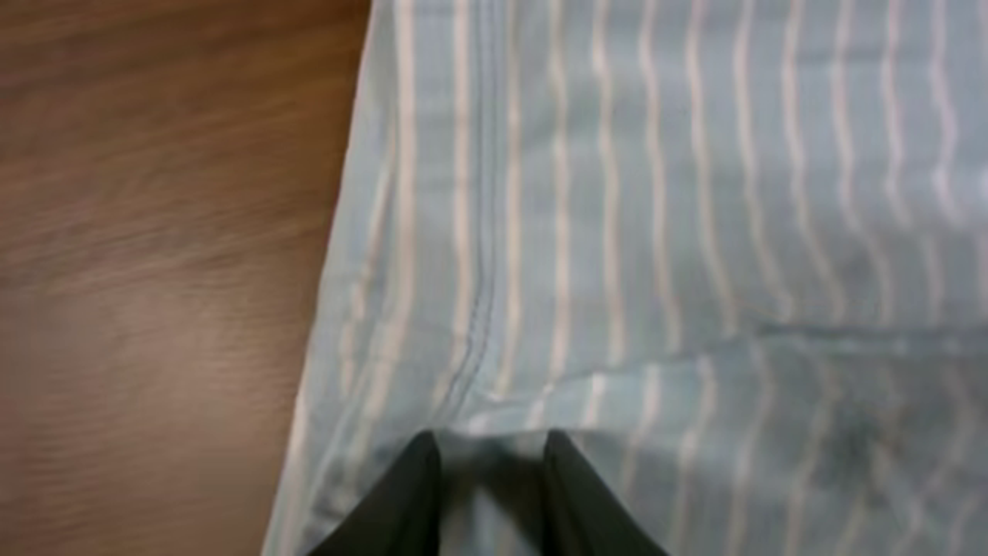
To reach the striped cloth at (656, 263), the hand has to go right.
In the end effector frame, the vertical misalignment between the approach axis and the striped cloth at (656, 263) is 3.0 cm up.
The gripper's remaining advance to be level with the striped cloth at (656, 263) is 2.4 cm.
